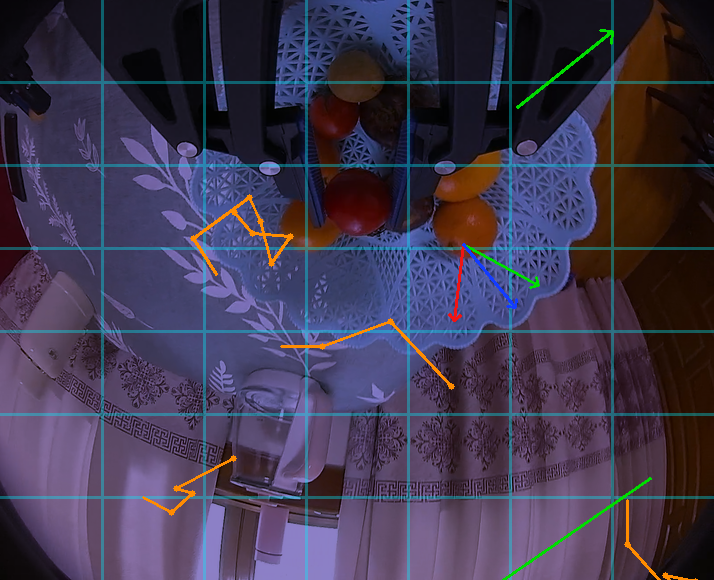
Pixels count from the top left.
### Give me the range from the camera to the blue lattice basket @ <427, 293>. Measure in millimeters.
It's roughly 197 mm from the lens.

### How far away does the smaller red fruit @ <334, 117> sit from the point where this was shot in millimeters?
112 mm.

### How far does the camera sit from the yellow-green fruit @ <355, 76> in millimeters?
That's 89 mm.

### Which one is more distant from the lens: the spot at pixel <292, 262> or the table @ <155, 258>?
I'd go with the table @ <155, 258>.

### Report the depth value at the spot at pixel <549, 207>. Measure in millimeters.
Maybe 117 mm.

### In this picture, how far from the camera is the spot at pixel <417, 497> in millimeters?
445 mm, roughly.

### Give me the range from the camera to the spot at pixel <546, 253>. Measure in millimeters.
About 129 mm.

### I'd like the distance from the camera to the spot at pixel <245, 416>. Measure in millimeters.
402 mm or so.

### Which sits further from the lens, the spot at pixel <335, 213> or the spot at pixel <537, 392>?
The spot at pixel <537, 392>, by depth.

